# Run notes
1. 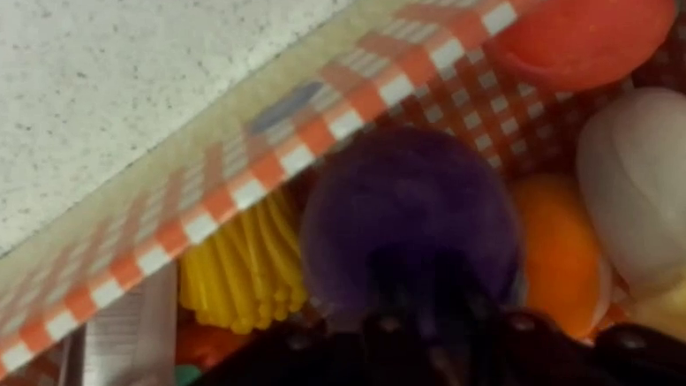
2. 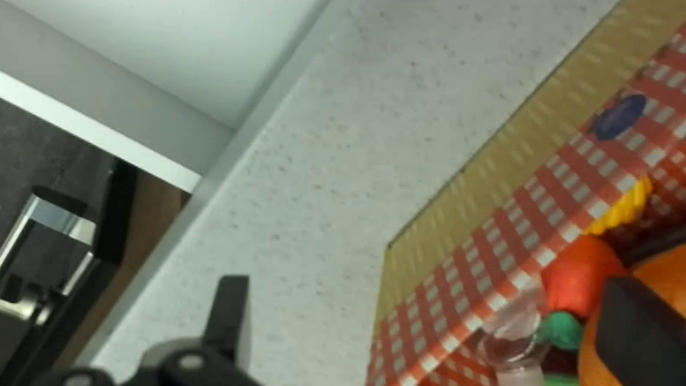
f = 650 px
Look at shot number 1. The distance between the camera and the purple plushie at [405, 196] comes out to 16.5 centimeters.
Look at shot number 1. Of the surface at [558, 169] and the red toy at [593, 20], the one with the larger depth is the surface at [558, 169].
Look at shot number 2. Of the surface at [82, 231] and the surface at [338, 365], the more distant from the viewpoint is the surface at [82, 231].
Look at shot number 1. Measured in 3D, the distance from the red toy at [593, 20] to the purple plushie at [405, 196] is 8.2 centimeters.
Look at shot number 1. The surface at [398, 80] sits 11.7 centimeters from the camera.
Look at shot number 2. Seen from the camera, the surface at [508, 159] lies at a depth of 26.3 centimeters.
